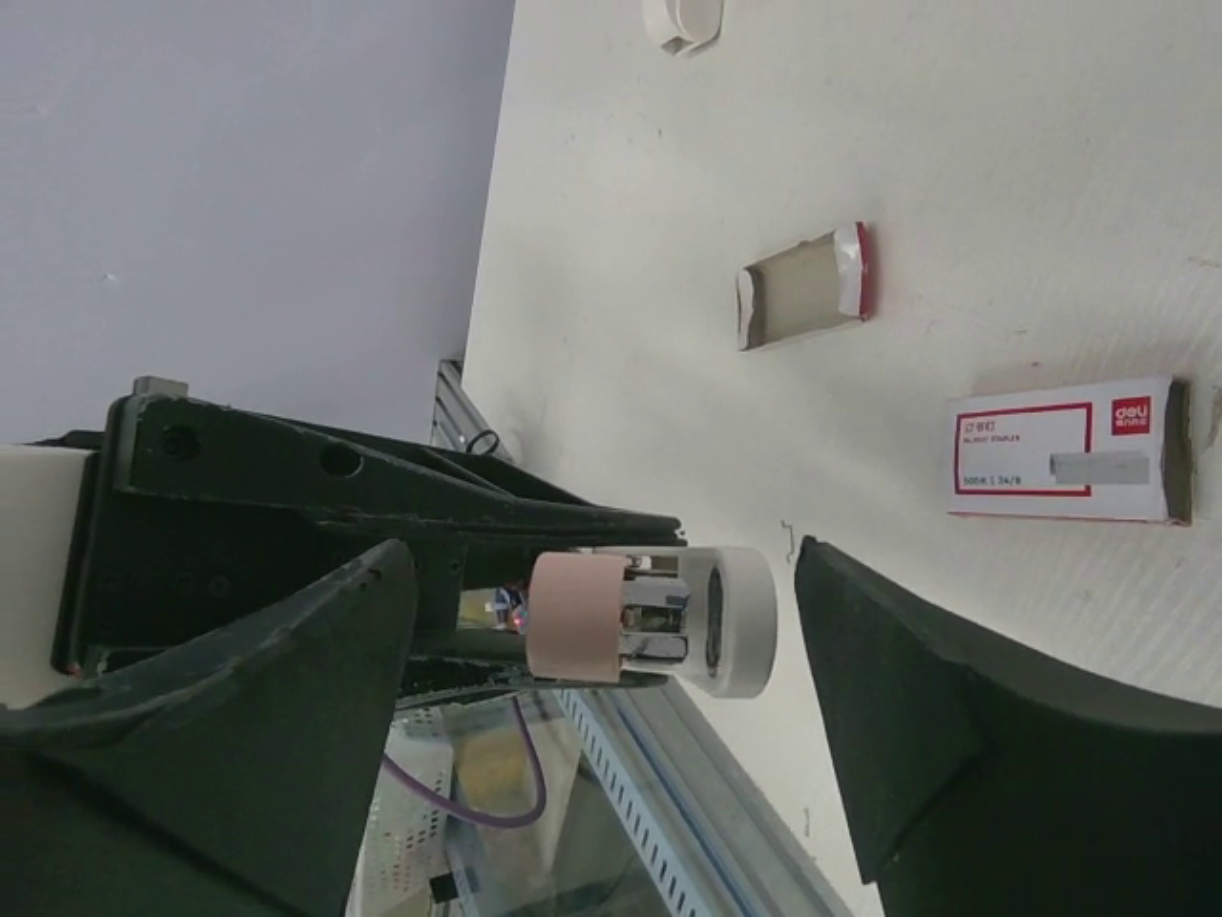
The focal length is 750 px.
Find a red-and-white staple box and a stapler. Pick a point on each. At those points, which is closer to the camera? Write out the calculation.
Red-and-white staple box: at (1070, 449), depth ~ 21.0 cm
Stapler: at (650, 616), depth ~ 14.0 cm
Comparison: 14.0 < 21.0
Answer: stapler
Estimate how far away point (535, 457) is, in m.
0.590
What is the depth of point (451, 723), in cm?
80.2
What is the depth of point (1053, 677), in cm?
8.0
